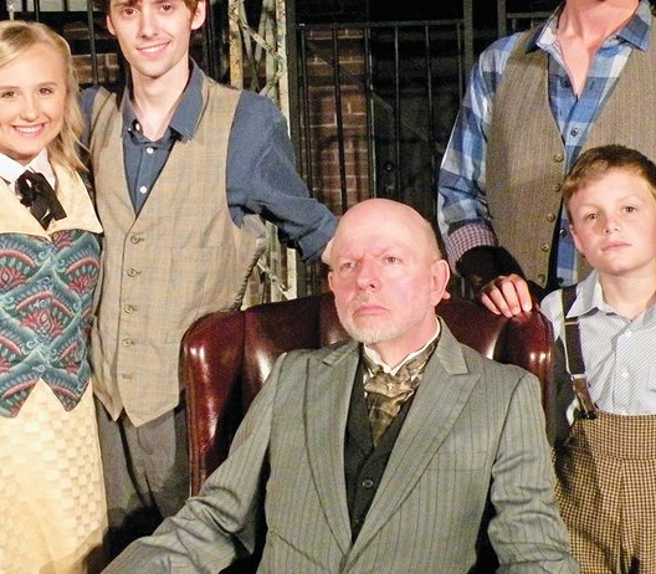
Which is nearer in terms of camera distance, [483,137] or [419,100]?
[483,137]

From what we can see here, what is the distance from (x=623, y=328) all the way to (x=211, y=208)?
36.3 inches

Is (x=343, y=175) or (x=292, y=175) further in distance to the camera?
(x=343, y=175)

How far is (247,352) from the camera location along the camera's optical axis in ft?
7.87

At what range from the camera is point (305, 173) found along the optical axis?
22.8ft

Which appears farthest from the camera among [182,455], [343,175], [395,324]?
[343,175]

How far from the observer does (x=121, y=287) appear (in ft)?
7.65

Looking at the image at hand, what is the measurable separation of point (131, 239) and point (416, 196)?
5142mm

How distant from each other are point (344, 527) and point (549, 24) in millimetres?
1280

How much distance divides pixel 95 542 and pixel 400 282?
3.05 feet

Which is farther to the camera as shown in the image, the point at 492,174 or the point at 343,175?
the point at 343,175

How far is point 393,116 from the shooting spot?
23.8 feet

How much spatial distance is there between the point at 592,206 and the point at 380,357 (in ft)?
1.70

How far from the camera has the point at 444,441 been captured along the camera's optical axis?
194 centimetres

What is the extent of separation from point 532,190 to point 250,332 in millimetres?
732

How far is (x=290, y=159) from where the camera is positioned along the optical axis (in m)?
2.51

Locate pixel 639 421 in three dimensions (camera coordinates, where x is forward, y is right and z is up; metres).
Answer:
(2.16, 0.63, -0.27)

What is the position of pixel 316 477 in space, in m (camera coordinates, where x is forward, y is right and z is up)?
(1.99, -0.02, -0.36)

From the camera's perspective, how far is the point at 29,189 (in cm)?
216

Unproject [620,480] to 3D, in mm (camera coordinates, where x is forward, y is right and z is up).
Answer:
(2158, 592, -391)

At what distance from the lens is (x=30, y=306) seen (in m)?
2.17

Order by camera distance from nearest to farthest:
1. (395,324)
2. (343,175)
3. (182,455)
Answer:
1. (395,324)
2. (182,455)
3. (343,175)

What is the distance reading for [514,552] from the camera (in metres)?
1.86
